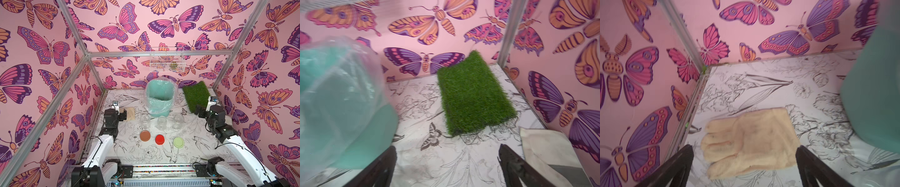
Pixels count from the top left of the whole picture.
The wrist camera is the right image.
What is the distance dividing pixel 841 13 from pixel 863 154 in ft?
1.350

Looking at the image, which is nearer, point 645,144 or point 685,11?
point 645,144

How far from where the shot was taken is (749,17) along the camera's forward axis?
1.262 ft

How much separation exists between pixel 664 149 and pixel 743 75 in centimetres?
35.5

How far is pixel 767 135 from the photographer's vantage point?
269mm

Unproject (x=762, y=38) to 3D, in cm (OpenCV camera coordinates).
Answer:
(7.1, -20.8, 43.6)

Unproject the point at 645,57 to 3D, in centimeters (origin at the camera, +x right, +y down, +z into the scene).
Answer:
(-27.1, -8.8, 28.8)

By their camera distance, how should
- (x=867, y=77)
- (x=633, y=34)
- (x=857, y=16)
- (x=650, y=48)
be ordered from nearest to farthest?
(x=867, y=77) < (x=633, y=34) < (x=650, y=48) < (x=857, y=16)

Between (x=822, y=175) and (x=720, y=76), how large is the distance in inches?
17.24

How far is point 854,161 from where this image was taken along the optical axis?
217 millimetres

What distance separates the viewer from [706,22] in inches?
15.74

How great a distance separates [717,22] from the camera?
400 mm

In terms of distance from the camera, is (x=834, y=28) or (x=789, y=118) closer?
(x=789, y=118)

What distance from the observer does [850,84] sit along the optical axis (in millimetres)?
261

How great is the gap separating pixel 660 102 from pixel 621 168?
0.518ft

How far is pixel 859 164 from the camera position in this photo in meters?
0.213

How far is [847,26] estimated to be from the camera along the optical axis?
390 mm

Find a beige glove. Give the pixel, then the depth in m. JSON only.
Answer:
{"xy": [749, 142], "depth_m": 0.264}
